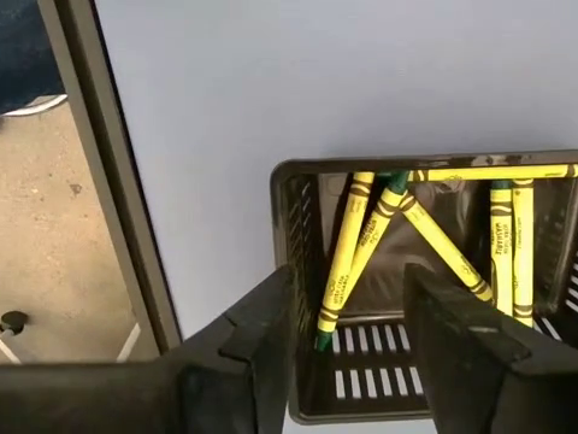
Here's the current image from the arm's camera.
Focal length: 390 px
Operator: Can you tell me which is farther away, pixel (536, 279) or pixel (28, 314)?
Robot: Pixel (28, 314)
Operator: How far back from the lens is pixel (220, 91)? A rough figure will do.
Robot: 17 cm
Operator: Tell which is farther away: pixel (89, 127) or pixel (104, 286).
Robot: Pixel (104, 286)
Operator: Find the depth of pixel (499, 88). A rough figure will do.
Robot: 16 cm
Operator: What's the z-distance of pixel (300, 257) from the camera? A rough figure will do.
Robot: 15 cm
